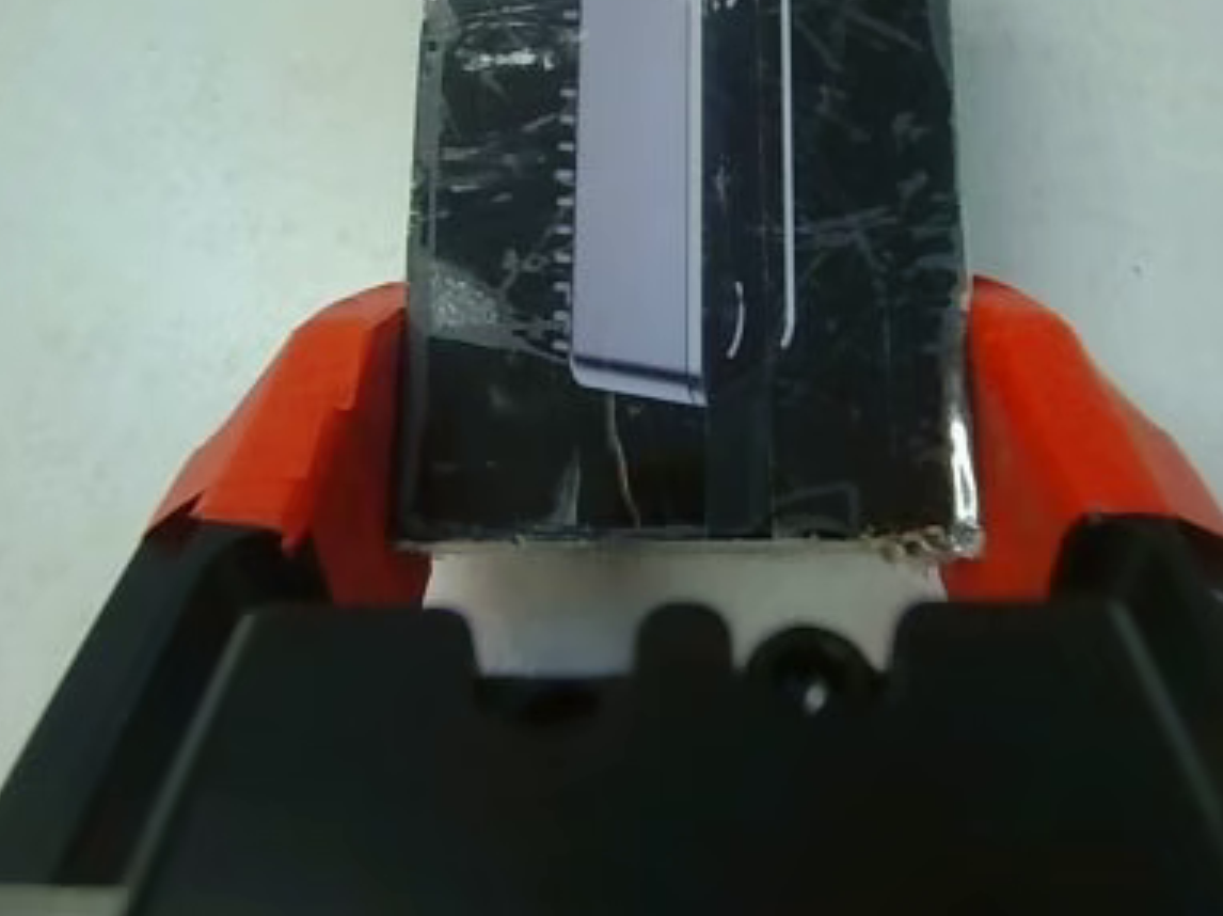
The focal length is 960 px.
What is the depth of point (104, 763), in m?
0.063
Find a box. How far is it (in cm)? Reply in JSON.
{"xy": [689, 229], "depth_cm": 10.6}
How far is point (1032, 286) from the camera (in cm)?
14.6
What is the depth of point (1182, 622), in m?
0.074
